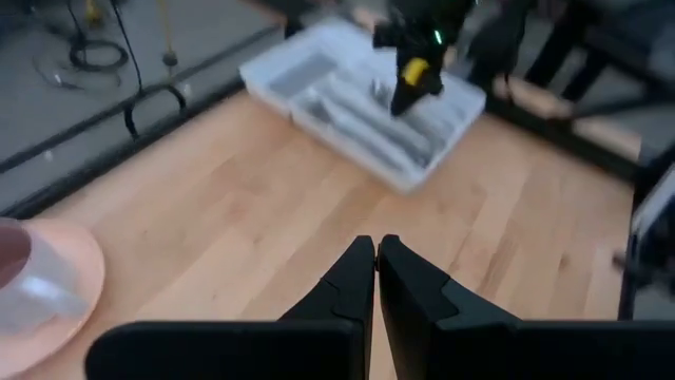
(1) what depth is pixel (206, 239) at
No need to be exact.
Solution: 47cm
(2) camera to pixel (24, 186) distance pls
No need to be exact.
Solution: 141cm
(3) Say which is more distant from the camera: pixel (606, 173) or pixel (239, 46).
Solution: Pixel (239, 46)
